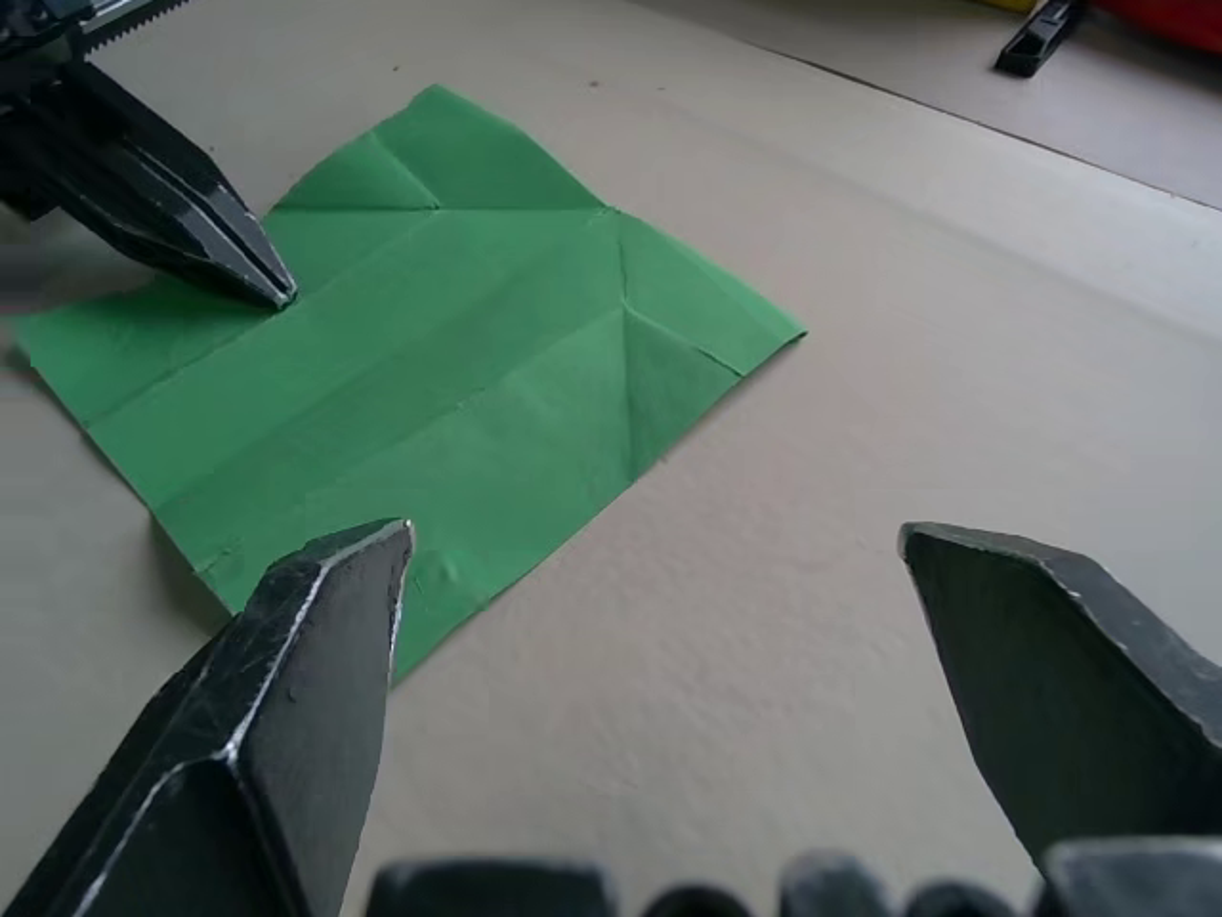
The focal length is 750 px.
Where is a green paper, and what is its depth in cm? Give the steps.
Pixel: (499, 344)
Edges: (171, 534), (587, 190)
Span in pixels = sqrt((587 - 171)^2 + (534 - 190)^2) = 540 px
Actual span ≈ 14.8 cm
Distance = focal length * actual span / span in pixels = 750 * 14.8 / 540 = 20.6 cm
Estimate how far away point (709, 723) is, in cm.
13.5
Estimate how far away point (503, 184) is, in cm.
23.3
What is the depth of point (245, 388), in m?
0.19
